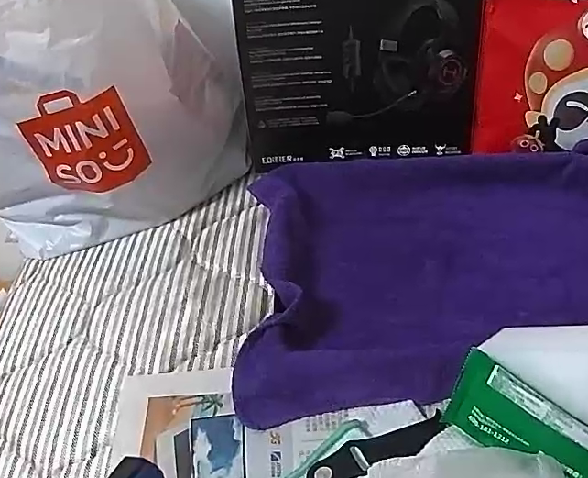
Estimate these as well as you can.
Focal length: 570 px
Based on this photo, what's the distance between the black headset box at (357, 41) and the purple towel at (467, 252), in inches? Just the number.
8.0
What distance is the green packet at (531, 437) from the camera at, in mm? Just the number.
267
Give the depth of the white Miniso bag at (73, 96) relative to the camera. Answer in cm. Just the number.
37.7
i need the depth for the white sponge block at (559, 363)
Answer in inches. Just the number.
10.0
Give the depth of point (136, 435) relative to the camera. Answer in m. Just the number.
0.345
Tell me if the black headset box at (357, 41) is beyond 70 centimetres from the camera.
no
